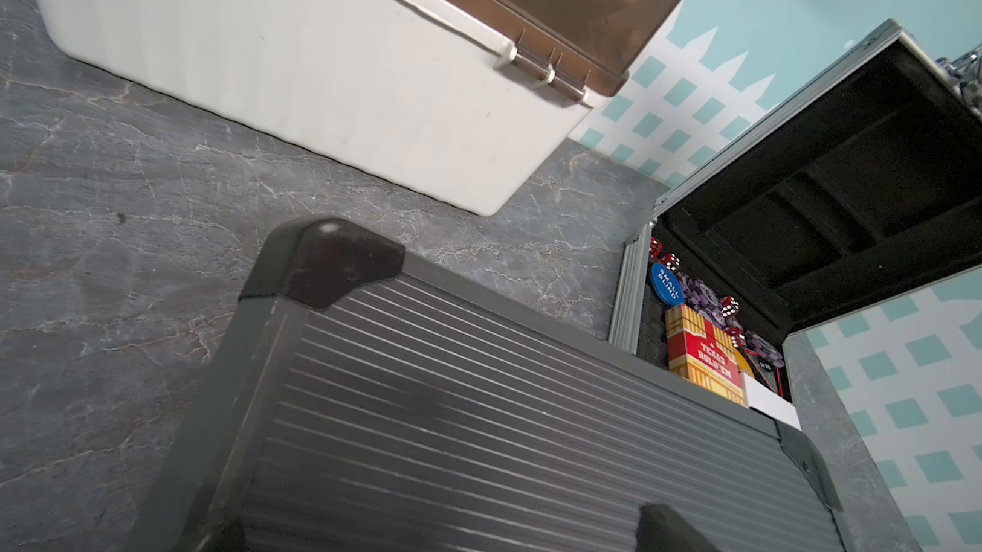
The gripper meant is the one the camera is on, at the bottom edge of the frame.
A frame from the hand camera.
Along where the gripper points, the separation between its tips and the brown lid near (583, 5) is 0.195 metres.
You point straight at the brown lid near (583, 5) after moving 0.077 metres to the right and 0.123 metres up.
